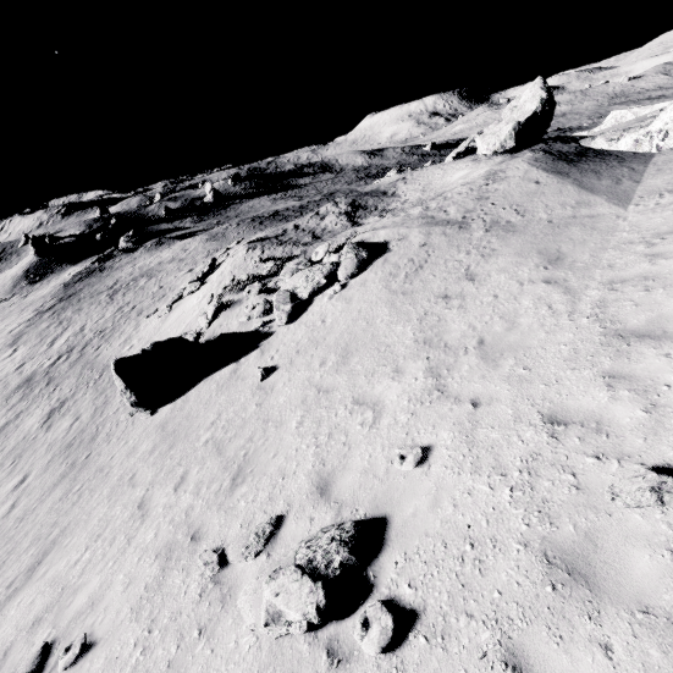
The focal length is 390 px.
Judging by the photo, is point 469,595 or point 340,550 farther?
point 340,550

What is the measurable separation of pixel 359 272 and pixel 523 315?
23.8ft

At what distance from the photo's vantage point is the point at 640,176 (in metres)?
12.6

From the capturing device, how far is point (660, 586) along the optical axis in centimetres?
356

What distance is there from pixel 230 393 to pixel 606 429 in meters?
10.4

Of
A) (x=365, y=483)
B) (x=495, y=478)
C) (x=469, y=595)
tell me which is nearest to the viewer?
(x=469, y=595)

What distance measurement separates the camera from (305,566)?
5574 millimetres

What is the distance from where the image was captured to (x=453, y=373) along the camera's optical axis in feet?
26.0

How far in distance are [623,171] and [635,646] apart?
14.9 meters

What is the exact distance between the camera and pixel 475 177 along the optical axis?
1866 cm

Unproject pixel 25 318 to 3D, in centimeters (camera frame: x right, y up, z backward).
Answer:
(-3218, 201, -4103)

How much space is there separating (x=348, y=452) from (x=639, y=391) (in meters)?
4.81

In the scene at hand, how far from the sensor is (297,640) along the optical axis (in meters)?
5.05

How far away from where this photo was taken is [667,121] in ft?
44.8

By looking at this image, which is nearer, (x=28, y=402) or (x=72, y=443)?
(x=72, y=443)

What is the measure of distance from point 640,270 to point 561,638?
7238 mm

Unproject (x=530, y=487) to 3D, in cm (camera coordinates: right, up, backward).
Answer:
(250, -193, -506)

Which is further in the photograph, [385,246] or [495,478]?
[385,246]

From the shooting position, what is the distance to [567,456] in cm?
515

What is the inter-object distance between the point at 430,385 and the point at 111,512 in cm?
889

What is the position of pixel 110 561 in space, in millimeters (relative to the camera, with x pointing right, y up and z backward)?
(-4782, -4742, -8608)

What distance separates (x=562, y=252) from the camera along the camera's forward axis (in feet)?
33.1

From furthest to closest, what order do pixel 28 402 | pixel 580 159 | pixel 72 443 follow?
pixel 28 402 > pixel 72 443 > pixel 580 159
